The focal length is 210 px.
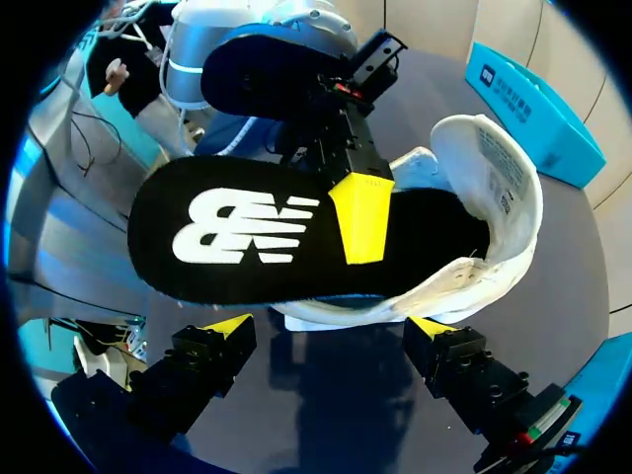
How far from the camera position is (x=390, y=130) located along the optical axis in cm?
27.2

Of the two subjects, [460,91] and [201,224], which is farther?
[460,91]

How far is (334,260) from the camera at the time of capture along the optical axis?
0.09m

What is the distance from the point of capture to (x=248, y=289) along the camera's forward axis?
6.8 centimetres

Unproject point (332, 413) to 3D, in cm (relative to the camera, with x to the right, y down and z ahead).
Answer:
(0.2, 16.6, 15.3)

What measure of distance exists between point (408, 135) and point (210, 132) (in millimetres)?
362

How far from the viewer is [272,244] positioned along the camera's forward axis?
0.07m

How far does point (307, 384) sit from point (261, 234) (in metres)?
0.17

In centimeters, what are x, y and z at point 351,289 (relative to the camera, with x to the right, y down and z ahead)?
(1.0, 2.1, 9.4)

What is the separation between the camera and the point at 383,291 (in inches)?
4.16

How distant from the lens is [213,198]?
66mm

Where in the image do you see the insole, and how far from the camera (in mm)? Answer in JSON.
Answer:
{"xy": [246, 231], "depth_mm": 71}

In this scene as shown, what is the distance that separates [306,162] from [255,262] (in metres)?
0.08

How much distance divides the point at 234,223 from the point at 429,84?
1.703 ft

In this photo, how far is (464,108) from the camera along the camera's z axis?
29.8 centimetres

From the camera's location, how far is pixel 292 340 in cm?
18.4

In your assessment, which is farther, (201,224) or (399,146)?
(399,146)

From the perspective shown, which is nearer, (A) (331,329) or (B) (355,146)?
(B) (355,146)
